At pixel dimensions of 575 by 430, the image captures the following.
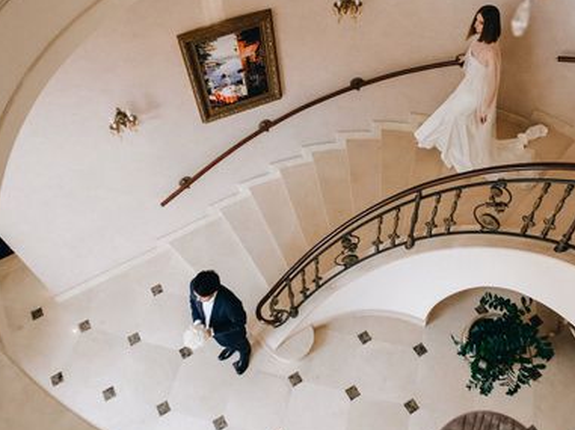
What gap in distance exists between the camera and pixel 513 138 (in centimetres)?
644

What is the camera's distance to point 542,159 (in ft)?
19.2

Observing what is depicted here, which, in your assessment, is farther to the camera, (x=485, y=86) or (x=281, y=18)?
(x=281, y=18)

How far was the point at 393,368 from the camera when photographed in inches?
261

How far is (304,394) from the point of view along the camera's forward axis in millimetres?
6512

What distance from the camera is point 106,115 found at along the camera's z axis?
592cm

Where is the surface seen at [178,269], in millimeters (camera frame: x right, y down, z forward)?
(-1443, 721, 7486)

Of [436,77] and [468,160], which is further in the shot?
[436,77]

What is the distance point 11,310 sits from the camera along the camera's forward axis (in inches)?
292

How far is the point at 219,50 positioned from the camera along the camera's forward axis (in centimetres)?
597

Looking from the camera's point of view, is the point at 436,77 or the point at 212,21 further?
the point at 436,77

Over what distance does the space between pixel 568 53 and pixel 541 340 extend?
3433mm

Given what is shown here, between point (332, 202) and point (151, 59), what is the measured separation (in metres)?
2.81

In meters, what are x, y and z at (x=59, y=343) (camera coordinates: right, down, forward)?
(-2.82, 1.59, 7.13)

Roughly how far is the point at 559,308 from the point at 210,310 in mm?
3358

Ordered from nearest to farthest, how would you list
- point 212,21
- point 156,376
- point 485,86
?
point 485,86 < point 212,21 < point 156,376

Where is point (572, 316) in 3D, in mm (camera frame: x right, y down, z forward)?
(2446, 867, 4447)

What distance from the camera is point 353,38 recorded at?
6.54 metres

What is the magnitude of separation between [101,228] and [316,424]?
354cm

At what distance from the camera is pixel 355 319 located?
702 centimetres

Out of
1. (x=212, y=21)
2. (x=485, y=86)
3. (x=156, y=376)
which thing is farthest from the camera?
(x=156, y=376)

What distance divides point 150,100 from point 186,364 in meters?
3.20

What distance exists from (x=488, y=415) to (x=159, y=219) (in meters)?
4.75
